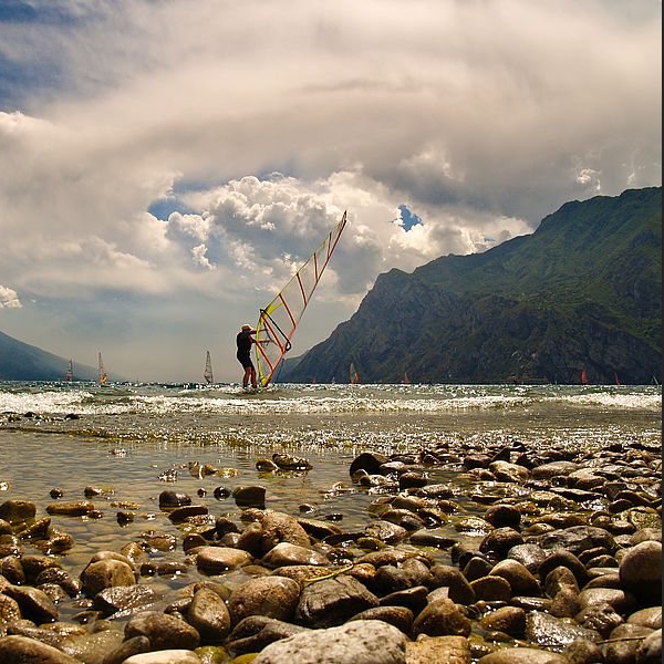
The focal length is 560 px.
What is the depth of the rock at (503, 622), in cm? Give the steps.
Edges: (480, 622), (526, 622)
Physical size ≈ 37.2 cm
Size in pixels = 526 - 480 = 46 px
Depth = focal length · physical size / size in pixels = 560 · 37.2 / 46 = 452.9 cm
